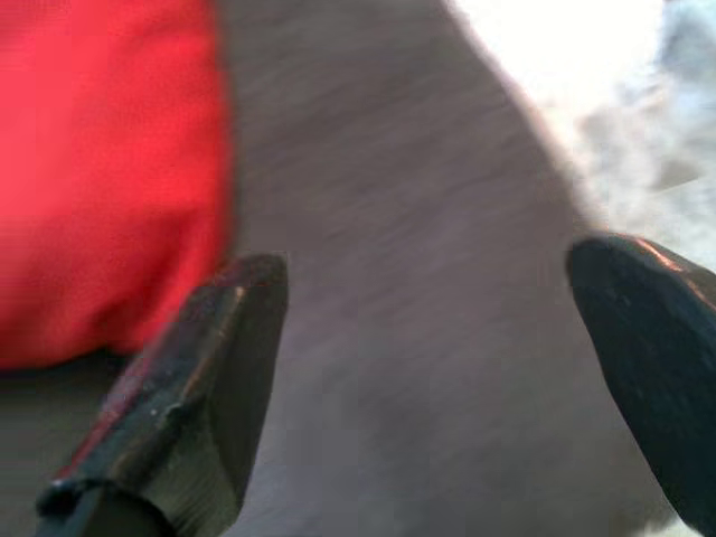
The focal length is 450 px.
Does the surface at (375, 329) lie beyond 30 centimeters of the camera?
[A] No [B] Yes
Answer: A
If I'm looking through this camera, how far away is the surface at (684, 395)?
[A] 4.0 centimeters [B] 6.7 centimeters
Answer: B
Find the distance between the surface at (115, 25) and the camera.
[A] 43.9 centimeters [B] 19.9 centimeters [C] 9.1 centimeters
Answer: B
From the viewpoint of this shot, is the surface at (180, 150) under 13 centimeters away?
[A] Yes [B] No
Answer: B
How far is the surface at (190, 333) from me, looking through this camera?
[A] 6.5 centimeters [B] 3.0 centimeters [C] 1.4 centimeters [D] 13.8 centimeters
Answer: A
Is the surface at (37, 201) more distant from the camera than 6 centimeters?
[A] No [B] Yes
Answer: B
